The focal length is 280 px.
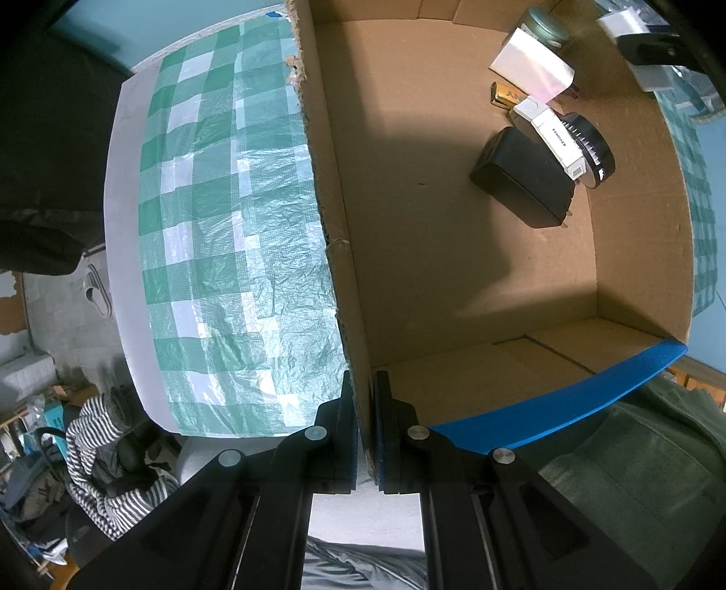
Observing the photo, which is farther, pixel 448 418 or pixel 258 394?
pixel 258 394

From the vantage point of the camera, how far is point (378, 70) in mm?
159

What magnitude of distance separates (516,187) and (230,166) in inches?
7.79

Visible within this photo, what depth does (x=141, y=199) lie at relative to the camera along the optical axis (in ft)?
0.57

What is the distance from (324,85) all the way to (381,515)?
77.3 centimetres

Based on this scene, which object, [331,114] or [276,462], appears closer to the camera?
[276,462]

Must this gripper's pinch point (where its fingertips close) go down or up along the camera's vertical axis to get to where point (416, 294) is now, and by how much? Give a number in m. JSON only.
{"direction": "up", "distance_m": 0.042}

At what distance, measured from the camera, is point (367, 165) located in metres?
0.17

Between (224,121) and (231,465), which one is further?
(224,121)

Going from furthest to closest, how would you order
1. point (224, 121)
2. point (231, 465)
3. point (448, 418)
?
point (224, 121) > point (448, 418) > point (231, 465)

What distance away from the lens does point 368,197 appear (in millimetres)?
178

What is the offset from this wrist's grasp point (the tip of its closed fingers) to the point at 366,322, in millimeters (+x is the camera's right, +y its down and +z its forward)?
(4, -23, 60)

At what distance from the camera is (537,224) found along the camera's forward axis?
0.17m

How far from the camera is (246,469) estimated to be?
6.5 centimetres

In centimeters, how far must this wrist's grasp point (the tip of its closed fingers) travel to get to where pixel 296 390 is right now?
9.2

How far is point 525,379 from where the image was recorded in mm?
130

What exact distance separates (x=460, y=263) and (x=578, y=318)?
5.14 inches

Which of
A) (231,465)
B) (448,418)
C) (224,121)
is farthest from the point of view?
(224,121)

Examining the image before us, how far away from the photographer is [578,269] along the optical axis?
0.613ft

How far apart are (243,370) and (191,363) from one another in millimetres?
50

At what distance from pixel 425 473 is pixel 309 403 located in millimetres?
153

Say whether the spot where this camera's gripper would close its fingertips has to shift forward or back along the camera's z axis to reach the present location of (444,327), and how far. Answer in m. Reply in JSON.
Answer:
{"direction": "forward", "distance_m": 0.062}

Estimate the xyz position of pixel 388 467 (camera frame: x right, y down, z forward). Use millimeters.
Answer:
(8, 46, 69)

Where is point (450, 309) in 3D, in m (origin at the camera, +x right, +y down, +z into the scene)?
(0.063, 0.003, 0.191)

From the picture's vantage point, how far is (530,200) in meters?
0.14

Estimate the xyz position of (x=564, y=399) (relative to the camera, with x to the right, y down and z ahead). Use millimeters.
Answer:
(96, 44, 100)

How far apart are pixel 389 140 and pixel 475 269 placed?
0.11 metres
